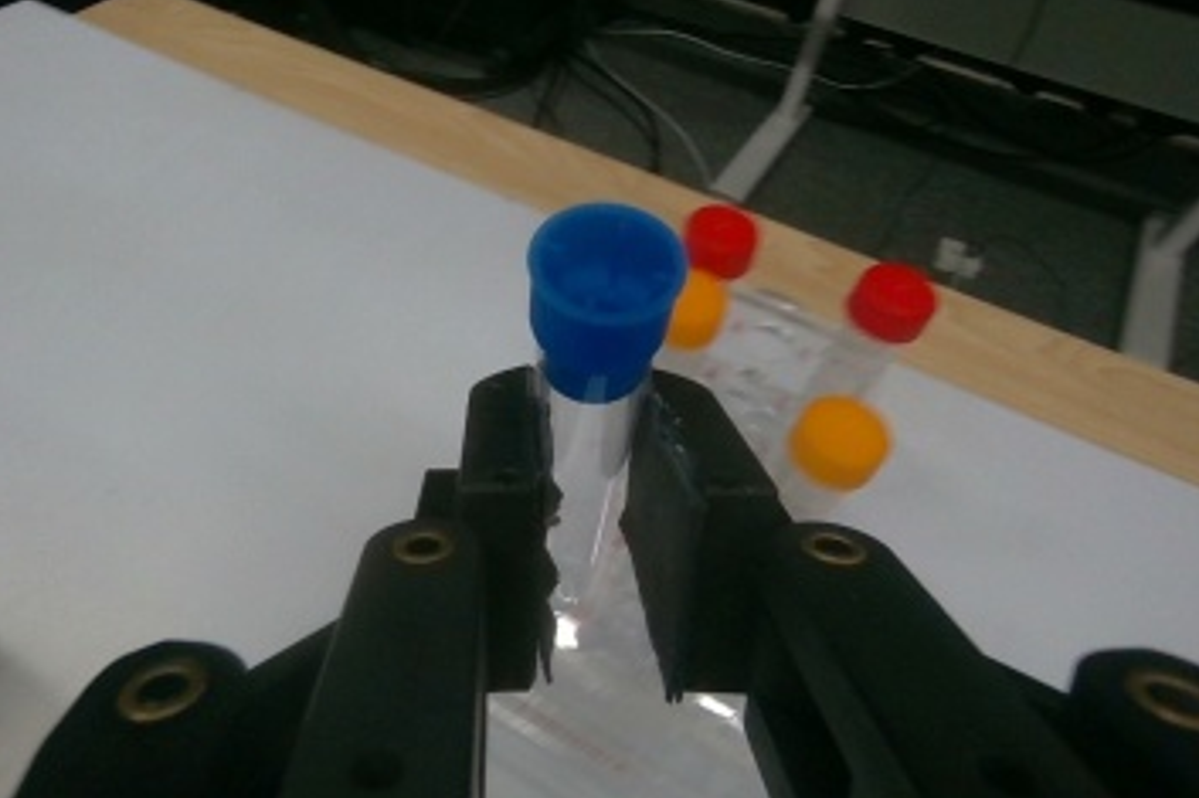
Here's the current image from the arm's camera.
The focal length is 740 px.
With only the camera's flash lighting them and equally reflective surfaces, which should I tell someone will look dimmer, the blue-capped tube or the orange cap at x=840, y=443? The orange cap.
If you numbered the blue-capped tube and the orange cap at x=840, y=443 from right to left, which would get number 1: the orange cap at x=840, y=443 or the blue-capped tube? The orange cap.
To slide the blue-capped tube until it touches the orange cap at x=840, y=443, which way, left or right, must the blue-capped tube be pushed as seen in the image? Right.
Consider two claims. First: the orange cap at x=840, y=443 is farther from the lens than the blue-capped tube. Second: the blue-capped tube is farther from the lens than the orange cap at x=840, y=443. Which one is correct, the second claim or the first claim? The first claim.
In a top-to-bottom list of what's in the photo, would the orange cap at x=840, y=443 be placed ahead of the blue-capped tube? No.
